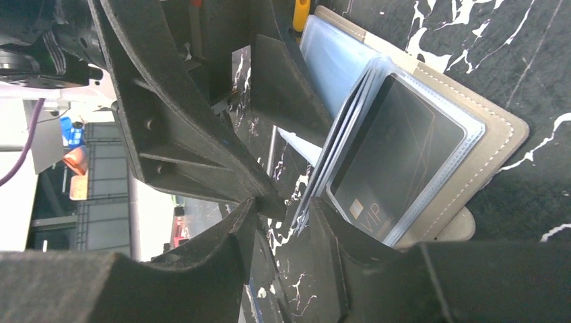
[INFO] camera-to-point at column 506, row 198 distance: 11 centimetres
[INFO] further back: the point at column 419, row 209 or the point at column 360, row 17: the point at column 360, row 17
[INFO] camera depth of the point at column 291, row 180: 27 centimetres
[INFO] the point at column 252, row 159 observed depth: 14 centimetres
[INFO] the point at column 174, row 159 z-depth: 15 centimetres
[INFO] the point at column 547, row 123 depth estimate: 10 centimetres
